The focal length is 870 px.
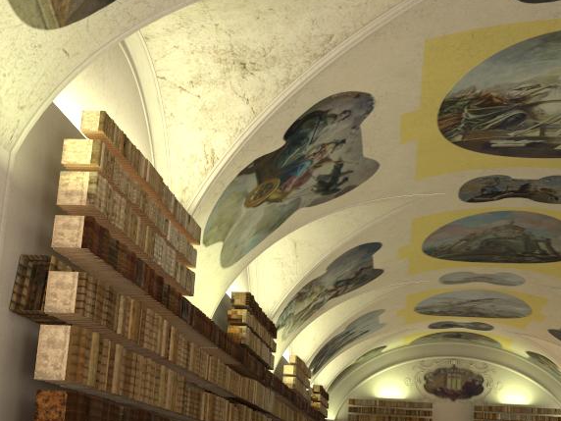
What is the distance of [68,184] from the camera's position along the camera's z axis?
762 centimetres

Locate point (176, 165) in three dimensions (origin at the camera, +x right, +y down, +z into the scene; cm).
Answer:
(-138, -59, 1166)

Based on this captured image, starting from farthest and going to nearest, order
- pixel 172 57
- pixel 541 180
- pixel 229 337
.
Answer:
pixel 541 180 > pixel 229 337 > pixel 172 57

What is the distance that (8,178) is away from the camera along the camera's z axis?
714 cm

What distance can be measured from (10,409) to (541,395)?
3085cm

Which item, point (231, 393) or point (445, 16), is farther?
point (231, 393)

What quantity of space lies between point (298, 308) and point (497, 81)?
9480mm

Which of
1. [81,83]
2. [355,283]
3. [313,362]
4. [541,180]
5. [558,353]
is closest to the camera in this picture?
[81,83]

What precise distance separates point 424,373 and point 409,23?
26848 mm

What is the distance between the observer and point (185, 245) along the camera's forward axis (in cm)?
1066

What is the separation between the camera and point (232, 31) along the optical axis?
10428 millimetres

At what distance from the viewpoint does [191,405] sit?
1115 cm

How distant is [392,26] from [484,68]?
7.19ft

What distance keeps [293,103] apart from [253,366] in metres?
6.26

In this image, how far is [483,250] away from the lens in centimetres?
2184

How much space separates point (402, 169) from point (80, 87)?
7.73m

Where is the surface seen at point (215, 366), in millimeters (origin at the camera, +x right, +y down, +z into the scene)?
(-956, 2282, 12612)

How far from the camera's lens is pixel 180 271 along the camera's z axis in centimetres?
1051

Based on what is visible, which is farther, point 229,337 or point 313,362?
point 313,362

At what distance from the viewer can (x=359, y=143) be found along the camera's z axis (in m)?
13.7

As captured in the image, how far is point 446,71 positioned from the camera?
12155 millimetres

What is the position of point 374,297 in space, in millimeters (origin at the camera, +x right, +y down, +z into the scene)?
(2759, 2568, 25441)

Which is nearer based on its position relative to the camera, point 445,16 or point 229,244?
point 445,16
